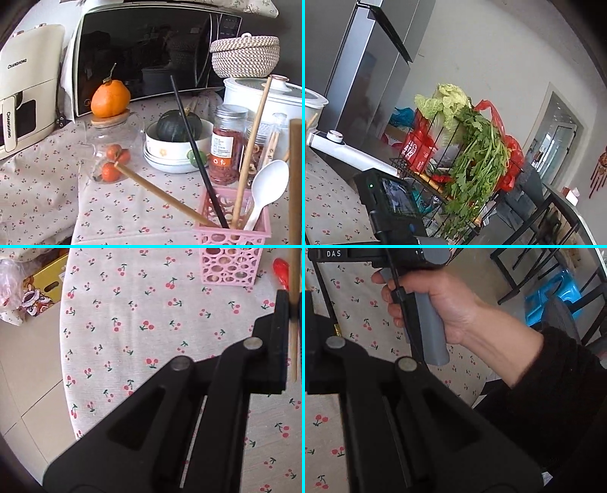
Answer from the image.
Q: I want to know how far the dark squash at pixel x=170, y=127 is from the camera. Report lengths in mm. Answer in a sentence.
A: The camera is 366 millimetres from the dark squash at pixel x=170, y=127.
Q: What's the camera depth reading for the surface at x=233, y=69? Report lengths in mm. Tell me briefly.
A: Estimated at 412 millimetres.
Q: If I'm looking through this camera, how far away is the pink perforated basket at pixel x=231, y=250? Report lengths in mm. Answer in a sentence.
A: The camera is 242 millimetres from the pink perforated basket at pixel x=231, y=250.
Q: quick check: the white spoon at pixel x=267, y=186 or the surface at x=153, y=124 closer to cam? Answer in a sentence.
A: The white spoon at pixel x=267, y=186 sits closer.
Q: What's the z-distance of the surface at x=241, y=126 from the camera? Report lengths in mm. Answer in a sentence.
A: The camera is 362 millimetres from the surface at x=241, y=126.
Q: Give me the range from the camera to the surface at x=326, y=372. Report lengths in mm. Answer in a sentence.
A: I'd estimate 67 millimetres.
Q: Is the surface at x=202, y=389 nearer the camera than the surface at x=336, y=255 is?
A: yes
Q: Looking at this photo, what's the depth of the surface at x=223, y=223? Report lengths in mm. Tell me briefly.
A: 273 millimetres from the camera.
